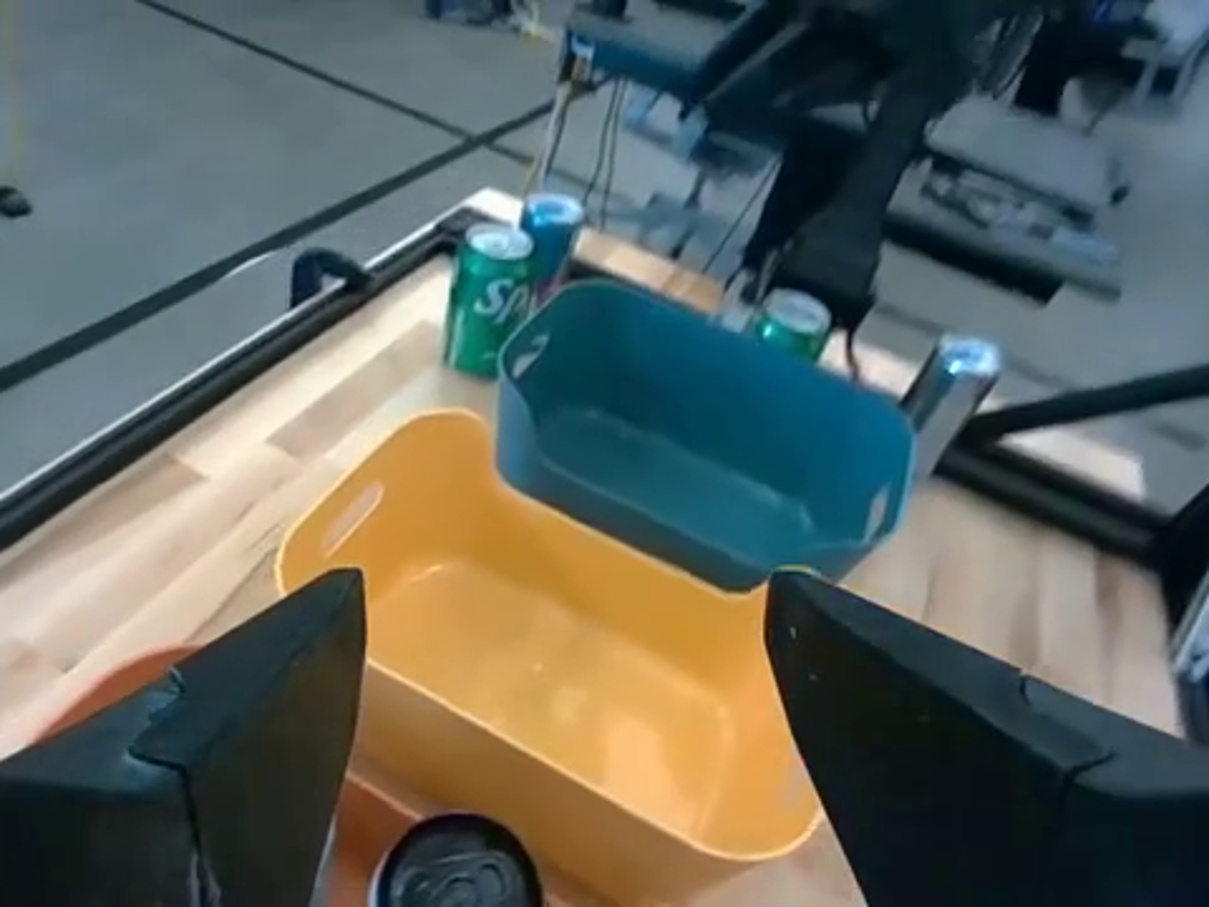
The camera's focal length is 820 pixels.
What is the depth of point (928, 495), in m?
0.711
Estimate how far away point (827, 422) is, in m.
0.614
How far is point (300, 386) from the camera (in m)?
0.666
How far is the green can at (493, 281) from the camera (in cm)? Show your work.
Physical size ≈ 12.5 cm
Edge pixels: (476, 373), (504, 224)
Size in the image = sqrt((504 - 476)^2 + (373 - 224)^2) = 152 px
Distance = focal length * physical size / size in the image = 820 * 12.5 / 152 = 67.4 cm
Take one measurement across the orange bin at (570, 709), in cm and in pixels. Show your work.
Physical size ≈ 27.4 cm
Edge pixels: (306, 519), (812, 825)
Size in the image = sqrt((812 - 306)^2 + (825 - 519)^2) = 591 px
